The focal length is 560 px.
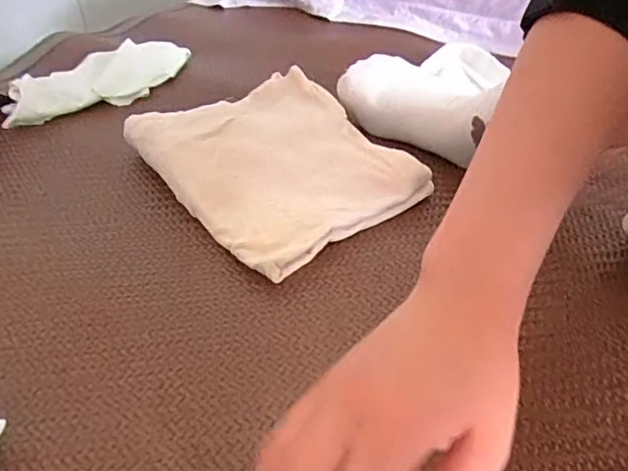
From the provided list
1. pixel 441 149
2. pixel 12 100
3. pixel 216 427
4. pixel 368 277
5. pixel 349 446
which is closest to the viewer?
pixel 349 446

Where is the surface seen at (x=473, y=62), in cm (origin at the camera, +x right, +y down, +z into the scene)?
(17.3, -18.8, 61.3)

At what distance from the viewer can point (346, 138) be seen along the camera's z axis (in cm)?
50.0

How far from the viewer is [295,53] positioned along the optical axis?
0.730m

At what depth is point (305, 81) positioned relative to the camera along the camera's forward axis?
0.558 meters

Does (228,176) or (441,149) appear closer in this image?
(228,176)

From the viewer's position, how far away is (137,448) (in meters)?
0.296

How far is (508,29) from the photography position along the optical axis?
2.333 feet

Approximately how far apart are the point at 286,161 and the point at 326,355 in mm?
195

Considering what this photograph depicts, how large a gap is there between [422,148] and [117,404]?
1.203 feet

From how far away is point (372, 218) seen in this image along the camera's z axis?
0.439 meters

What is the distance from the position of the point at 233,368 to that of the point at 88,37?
24.79 inches

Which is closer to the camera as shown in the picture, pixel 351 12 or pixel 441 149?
pixel 441 149

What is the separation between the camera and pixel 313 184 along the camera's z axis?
1.512ft

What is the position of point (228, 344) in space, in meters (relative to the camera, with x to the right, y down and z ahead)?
(-0.053, 0.068, 0.352)

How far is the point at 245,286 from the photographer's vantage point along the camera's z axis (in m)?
0.394

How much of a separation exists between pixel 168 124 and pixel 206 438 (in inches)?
11.66

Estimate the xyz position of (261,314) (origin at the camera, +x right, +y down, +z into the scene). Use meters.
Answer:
(-0.034, 0.052, 0.372)

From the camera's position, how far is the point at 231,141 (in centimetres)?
48.6

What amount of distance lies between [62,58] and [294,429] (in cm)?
74.1

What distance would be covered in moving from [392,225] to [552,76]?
21.2cm

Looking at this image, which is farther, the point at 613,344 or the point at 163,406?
the point at 613,344

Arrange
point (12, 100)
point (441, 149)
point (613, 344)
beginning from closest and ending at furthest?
point (613, 344) < point (441, 149) < point (12, 100)
